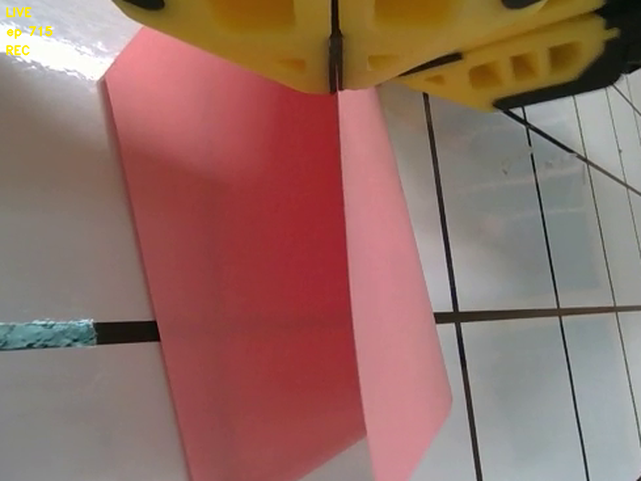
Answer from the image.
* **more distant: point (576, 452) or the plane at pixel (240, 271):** point (576, 452)
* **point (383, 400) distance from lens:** 14 cm
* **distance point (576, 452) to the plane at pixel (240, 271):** 20 cm
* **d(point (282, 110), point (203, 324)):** 6 cm
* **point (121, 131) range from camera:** 10 cm
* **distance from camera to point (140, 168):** 11 cm
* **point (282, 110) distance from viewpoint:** 14 cm
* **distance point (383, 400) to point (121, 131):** 9 cm
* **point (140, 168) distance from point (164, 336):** 3 cm
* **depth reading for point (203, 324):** 11 cm
